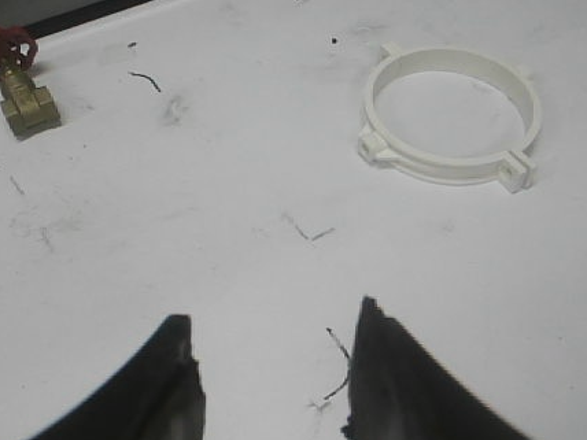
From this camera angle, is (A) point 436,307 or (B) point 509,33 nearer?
(A) point 436,307

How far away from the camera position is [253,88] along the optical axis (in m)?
0.502

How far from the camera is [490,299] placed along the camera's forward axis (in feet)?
1.283

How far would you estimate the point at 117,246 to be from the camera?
0.415m

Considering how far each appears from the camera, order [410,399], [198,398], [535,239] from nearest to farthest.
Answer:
1. [410,399]
2. [198,398]
3. [535,239]

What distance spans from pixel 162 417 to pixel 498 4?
54.9cm

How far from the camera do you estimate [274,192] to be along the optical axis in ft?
1.444

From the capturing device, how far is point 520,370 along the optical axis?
0.364 metres

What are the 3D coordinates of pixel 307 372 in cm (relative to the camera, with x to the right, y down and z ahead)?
(0.8, 8.2, 36.5)

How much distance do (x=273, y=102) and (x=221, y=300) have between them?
17.0 centimetres

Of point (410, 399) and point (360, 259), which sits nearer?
point (410, 399)

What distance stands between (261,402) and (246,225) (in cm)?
11.6

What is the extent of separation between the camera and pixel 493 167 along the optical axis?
1.428ft

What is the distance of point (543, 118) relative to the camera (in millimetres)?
483

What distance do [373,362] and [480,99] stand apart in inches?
16.46

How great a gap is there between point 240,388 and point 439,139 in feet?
0.736

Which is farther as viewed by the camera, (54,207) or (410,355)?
(54,207)

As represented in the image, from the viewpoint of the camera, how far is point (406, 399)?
3.66 inches

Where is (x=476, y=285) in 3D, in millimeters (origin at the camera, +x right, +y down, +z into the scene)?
(107, 38, 397)

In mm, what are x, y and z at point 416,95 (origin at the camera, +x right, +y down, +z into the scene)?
(91, -92, 498)

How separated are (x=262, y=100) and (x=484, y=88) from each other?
165 millimetres

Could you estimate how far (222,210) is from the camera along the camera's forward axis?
1.416ft

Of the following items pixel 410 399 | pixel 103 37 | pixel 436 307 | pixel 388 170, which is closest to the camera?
pixel 410 399
